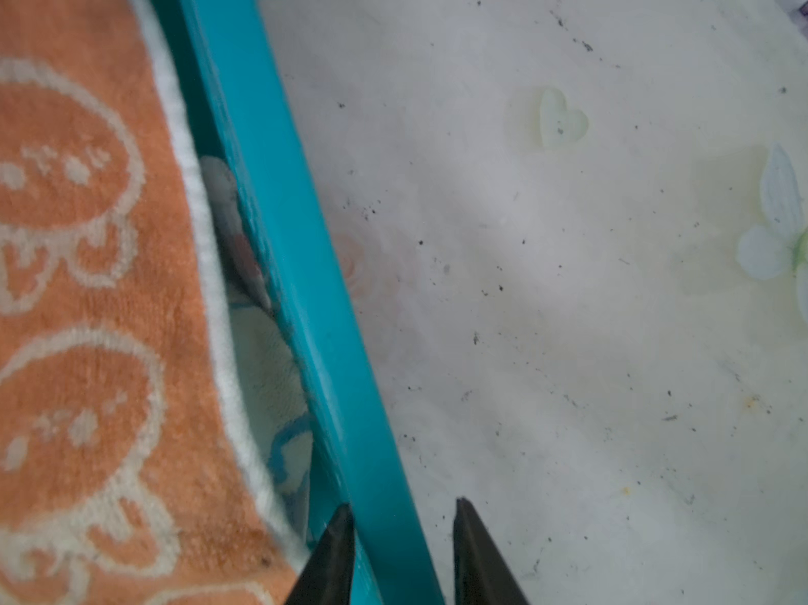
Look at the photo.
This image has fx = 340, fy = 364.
The along-axis distance from the fingertips to the blue basket seen at column 294, row 266 works out to 12 millimeters.
To line the gripper up with the blue basket seen at column 294, row 266, it should move 23 millimeters left and 64 millimeters up.
